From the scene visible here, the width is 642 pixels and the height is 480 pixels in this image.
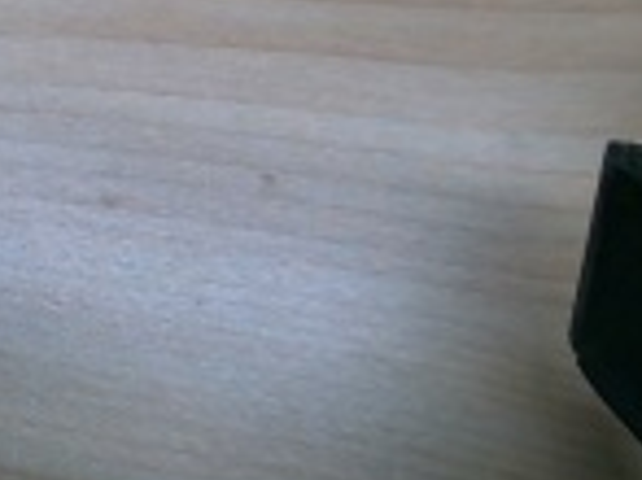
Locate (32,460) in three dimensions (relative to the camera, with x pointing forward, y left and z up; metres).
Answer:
(0.103, 0.032, -0.025)

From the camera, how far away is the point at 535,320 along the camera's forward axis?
0.395ft

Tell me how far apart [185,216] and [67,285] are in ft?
0.057

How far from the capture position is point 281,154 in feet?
0.410

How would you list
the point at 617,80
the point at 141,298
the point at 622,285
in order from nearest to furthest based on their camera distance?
the point at 622,285 → the point at 141,298 → the point at 617,80

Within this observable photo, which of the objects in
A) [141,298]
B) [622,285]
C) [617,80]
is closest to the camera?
[622,285]

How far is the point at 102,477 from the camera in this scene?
0.341 feet

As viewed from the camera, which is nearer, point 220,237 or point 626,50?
point 220,237

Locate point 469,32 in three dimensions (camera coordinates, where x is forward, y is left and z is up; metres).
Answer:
(0.138, -0.020, 0.029)

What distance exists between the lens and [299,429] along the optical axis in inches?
4.34

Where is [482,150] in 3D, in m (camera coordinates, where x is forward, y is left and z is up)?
(0.130, -0.020, 0.012)

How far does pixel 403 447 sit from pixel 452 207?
1.23 inches

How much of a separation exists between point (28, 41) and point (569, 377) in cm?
8.1

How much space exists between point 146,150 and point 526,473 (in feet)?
0.190

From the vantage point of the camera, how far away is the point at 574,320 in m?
0.113

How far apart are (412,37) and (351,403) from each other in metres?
0.053

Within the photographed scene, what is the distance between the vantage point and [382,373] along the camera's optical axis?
0.376 feet

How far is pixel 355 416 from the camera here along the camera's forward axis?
0.367ft

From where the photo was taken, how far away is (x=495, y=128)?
0.131 m

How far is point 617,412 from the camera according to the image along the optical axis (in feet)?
0.314

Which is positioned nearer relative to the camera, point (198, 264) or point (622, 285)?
point (622, 285)

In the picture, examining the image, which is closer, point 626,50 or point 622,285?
point 622,285

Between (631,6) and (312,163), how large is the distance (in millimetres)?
54
